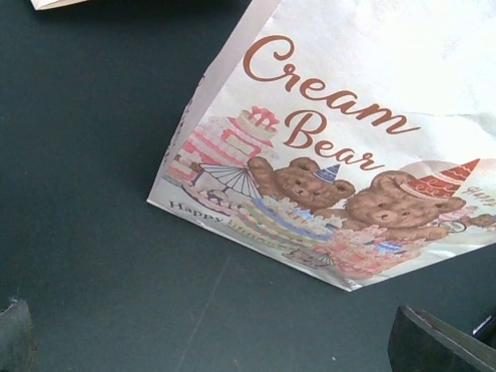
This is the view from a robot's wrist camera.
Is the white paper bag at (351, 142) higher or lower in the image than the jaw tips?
In the image, the white paper bag at (351, 142) appears higher than the jaw tips.
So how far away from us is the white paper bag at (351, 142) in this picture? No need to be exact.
From where the picture was taken, the white paper bag at (351, 142) is about 200 mm away.
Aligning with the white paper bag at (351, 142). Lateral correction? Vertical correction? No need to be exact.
The in-plane displacement between the gripper axis and the white paper bag at (351, 142) amounts to 70 mm to the right and 8 mm up.
